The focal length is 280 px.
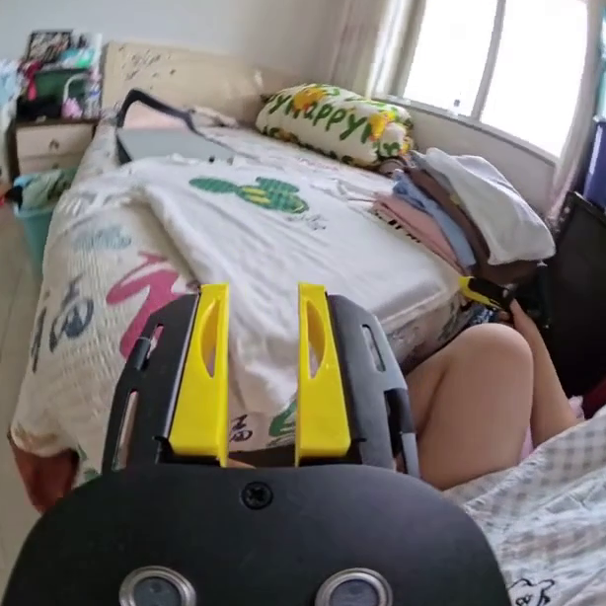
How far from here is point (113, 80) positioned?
4.299 feet

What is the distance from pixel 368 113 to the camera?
1.461 m

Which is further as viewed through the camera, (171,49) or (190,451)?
(171,49)

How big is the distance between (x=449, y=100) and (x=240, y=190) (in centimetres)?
217.4

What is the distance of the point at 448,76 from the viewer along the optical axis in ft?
5.246

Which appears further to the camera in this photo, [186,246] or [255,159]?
[255,159]

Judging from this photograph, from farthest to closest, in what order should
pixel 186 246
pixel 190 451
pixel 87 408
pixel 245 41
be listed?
pixel 245 41 → pixel 186 246 → pixel 87 408 → pixel 190 451

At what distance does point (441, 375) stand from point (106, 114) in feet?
7.234

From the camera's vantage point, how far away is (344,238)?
50.4 centimetres

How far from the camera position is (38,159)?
3.418 feet

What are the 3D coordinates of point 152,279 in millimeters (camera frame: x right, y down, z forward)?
(-158, -23, 263)

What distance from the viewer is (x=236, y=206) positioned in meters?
0.484

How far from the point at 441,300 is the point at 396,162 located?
143.7cm

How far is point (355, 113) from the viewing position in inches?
58.76

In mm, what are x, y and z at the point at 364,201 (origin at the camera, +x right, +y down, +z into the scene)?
(208, -324, 859)

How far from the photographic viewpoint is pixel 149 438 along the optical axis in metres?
0.059

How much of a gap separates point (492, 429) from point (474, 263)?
0.425 metres

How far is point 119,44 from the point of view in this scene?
3.811 ft

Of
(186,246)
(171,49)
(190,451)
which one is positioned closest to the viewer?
(190,451)

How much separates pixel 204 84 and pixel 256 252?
235.3 centimetres

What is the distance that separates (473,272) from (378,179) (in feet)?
3.327

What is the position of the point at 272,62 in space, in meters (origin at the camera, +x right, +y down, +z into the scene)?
(-0.207, -2.242, 1.980)
